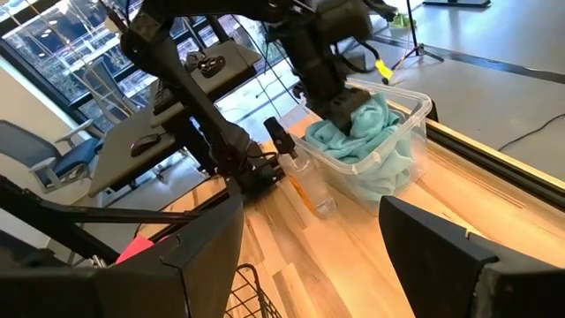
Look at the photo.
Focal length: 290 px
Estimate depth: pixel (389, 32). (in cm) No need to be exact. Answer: 301 centimeters
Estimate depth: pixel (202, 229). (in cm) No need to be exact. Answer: 8 centimeters
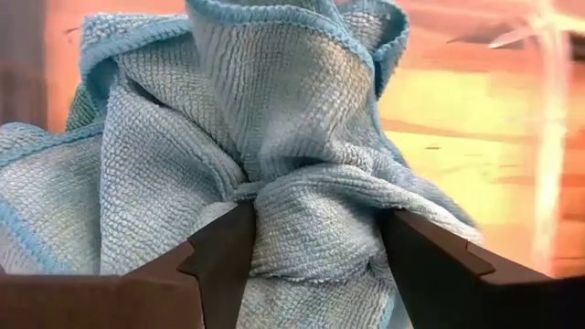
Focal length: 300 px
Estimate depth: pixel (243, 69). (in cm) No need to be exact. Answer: 11 centimeters
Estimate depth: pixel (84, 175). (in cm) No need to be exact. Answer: 14 centimeters
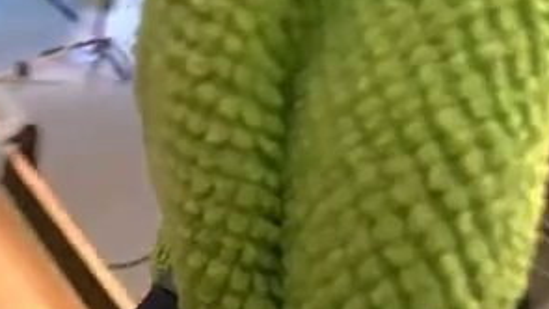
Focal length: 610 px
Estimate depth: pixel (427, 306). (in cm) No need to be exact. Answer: 6 centimeters
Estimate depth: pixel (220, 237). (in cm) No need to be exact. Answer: 7 centimeters
